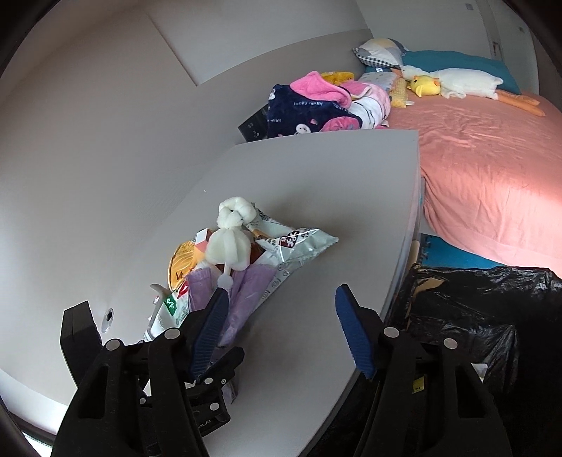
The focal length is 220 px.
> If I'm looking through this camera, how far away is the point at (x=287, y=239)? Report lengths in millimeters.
~188 mm
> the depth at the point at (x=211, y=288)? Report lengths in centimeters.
~21.3 cm
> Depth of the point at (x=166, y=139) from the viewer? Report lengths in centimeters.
~43.0 cm
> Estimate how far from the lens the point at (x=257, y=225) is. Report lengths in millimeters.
~226 mm
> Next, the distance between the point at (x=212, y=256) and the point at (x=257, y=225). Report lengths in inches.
~2.2 in
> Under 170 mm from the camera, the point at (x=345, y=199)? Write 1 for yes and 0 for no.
0
